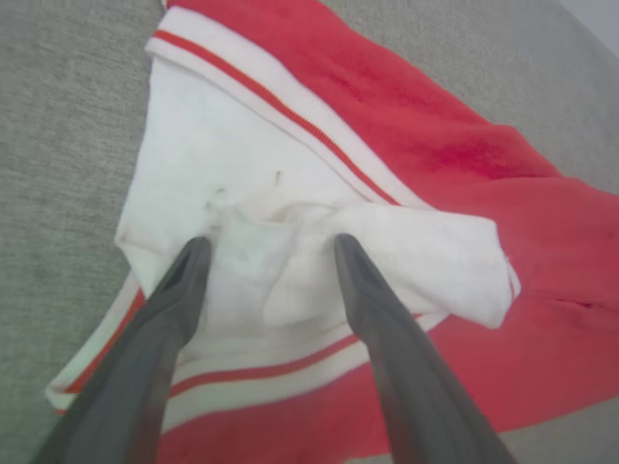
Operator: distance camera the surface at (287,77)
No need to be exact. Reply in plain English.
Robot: Approximately 123 millimeters.
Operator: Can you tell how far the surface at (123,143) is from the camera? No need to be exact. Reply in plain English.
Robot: I'd estimate 98 millimeters.
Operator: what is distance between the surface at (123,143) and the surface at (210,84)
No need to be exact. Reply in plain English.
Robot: About 38 millimeters.
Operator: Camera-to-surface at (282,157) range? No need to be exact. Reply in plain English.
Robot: Somewhere near 120 millimeters.
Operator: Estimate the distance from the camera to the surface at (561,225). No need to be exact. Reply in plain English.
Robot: The surface at (561,225) sits about 186 millimeters away.
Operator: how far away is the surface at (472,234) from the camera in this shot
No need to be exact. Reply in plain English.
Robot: It's 118 millimeters away.
